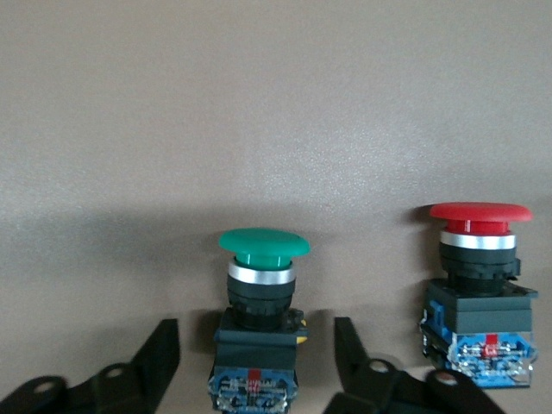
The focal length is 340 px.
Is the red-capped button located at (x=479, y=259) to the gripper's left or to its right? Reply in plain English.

In this image, the red-capped button located at (x=479, y=259) sits on the gripper's right.

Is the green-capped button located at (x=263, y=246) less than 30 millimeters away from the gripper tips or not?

no

